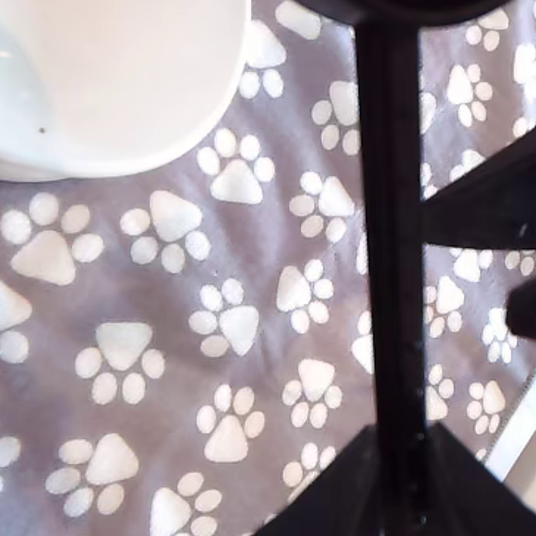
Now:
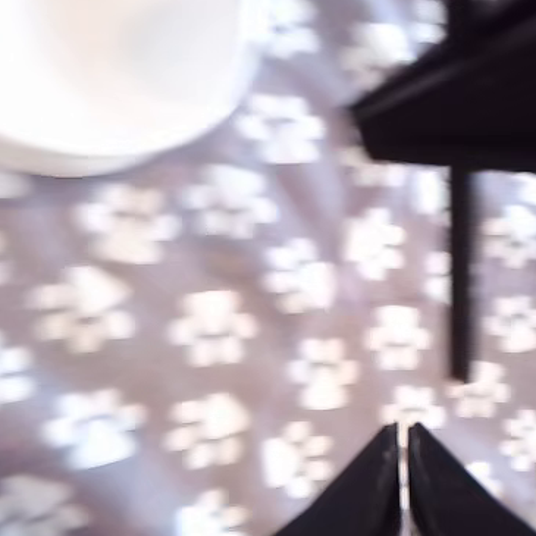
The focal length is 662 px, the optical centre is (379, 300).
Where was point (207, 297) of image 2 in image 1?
[118, 328]
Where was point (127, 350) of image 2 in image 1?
[14, 376]
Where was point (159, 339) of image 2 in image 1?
[54, 368]
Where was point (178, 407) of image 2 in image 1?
[66, 445]
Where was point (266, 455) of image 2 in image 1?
[154, 507]
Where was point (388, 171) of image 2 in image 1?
[329, 223]
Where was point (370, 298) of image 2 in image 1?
[290, 350]
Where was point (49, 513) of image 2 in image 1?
out of view
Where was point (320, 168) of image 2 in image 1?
[265, 211]
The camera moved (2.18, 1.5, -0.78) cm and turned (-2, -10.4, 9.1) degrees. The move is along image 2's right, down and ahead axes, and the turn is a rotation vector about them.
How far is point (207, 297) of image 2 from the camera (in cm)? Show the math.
Same point in image 1: (118, 328)
Lens distortion: small
With the camera's turn undone = (118, 328) rotated by (2, 10.4, -9.1) degrees = (254, 334)
Parallax in x = 254 - 207 = 47 px
Pixels from centre = 254 - 379 = -125 px
Depth = (focal length * move right - pixels from centre * move ahead) / parallax = (662 * 2.18 - (-125) * (-0.78)) / 47 = (1443.16 - 97.5) / 47 = 1345.66 / 47 = 28.6 cm
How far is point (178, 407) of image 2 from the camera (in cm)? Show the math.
Same point in image 1: (66, 445)
Lens distortion: small
With the camera's turn undone = (66, 445) rotated by (2, 10.4, -9.1) degrees = (227, 448)
Parallax in x = 227 - 178 = 49 px
Pixels from centre = 227 - 379 = -152 px
Depth = (focal length * move right - pixels from centre * move ahead) / parallax = (662 * 2.18 - (-152) * (-0.78)) / 49 = (1443.16 - 118.56) / 49 = 1324.6 / 49 = 27.0 cm
